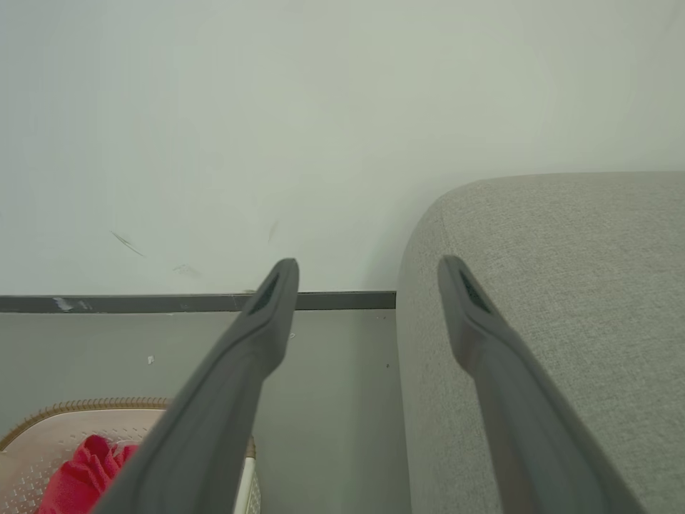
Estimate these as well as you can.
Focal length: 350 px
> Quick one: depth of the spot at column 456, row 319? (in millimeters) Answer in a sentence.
Looking through the camera, the spot at column 456, row 319 is about 85 millimeters away.
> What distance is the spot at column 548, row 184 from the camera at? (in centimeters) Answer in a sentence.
Relative to the camera, the spot at column 548, row 184 sits at a depth of 34.0 centimeters.
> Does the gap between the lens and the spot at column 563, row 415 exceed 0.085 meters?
No
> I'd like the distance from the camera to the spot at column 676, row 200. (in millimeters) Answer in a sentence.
The spot at column 676, row 200 is at a depth of 283 millimeters.
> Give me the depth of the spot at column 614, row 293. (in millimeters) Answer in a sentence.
The distance between the lens and the spot at column 614, row 293 is 214 millimeters.
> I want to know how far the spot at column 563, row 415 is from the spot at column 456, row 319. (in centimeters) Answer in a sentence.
The segment joining the spot at column 563, row 415 and the spot at column 456, row 319 has a length of 3.0 centimeters.
